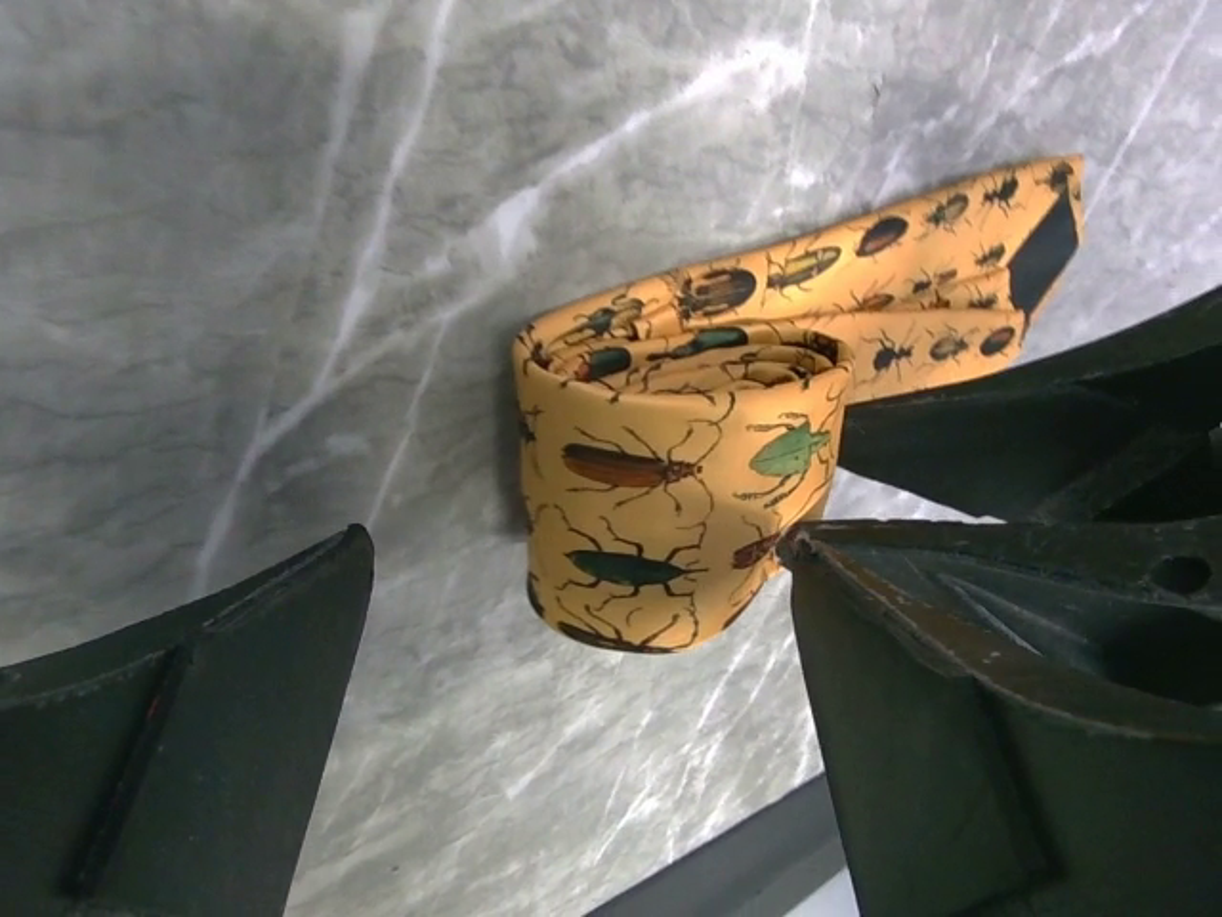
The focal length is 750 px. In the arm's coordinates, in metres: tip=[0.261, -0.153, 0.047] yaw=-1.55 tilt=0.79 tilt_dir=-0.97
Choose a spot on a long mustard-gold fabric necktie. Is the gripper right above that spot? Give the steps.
Long mustard-gold fabric necktie: pixel (694, 447)
Where the gripper would land: (553, 533)
Gap right in the picture ≈ 0.018 m
Gap up in the picture ≈ 0.022 m
Picture right, in the arm's axes = (cos(yaw), sin(yaw)) = (cos(-1.55), sin(-1.55)) = (0.021, -1.000)
Picture up, in the arm's axes = (-sin(yaw), cos(yaw)) = (1.000, 0.021)
Move = gap right · picture right + gap up · picture up = 0.018 · (0.021, -1.000) + 0.022 · (1.000, 0.021) = (0.022, -0.018) m
Target = tip + move = (0.261, -0.153) + (0.022, -0.018) = (0.283, -0.171) m
Length of the move = √(0.022² + (-0.018)²) = 0.028 m
Lined up (within 0.02 m)? 0.028 ≥ 0.02, so no
